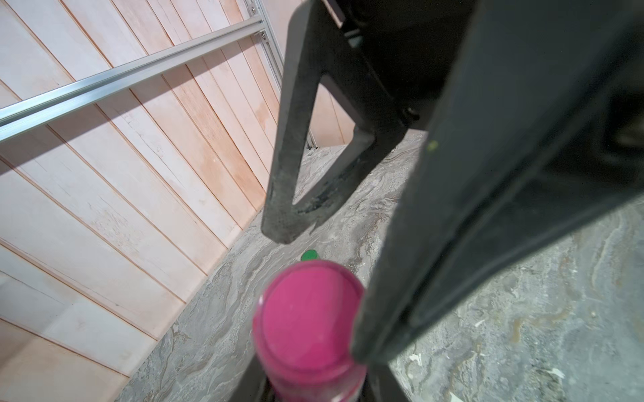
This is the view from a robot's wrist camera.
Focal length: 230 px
Identify the one closer to the camera: the point at (53, 156) or the point at (427, 384).
the point at (427, 384)

Which is at a greater distance from the camera, the point at (182, 276) or the point at (234, 196)?
the point at (234, 196)

What's the straight distance from the point at (284, 188) over to the point at (427, 384) in millimetres?
271 mm

Determine whether the point at (130, 184) or the point at (284, 188) is closer to the camera.
the point at (284, 188)

what depth is the point at (66, 34) at
Use millimetres.
347 mm

How far is the point at (182, 276) to the point at (53, 156) in millimetres?
281 mm

